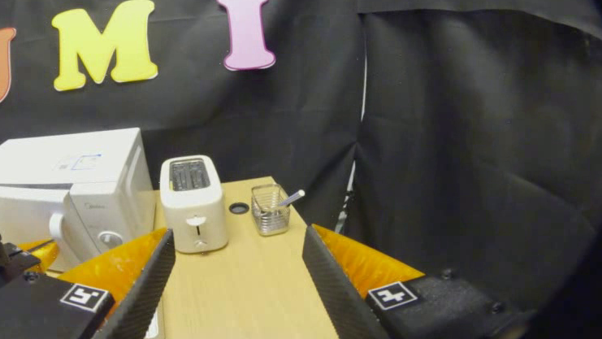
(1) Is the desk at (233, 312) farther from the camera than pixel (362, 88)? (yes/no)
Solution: No
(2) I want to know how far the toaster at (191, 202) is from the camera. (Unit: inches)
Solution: 17.5 inches
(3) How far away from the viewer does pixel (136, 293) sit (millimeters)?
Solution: 74 millimeters
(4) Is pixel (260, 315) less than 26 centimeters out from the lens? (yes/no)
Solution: No
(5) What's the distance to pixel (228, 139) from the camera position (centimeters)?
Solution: 84.5 centimeters
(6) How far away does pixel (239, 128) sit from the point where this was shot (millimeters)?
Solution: 846 millimeters
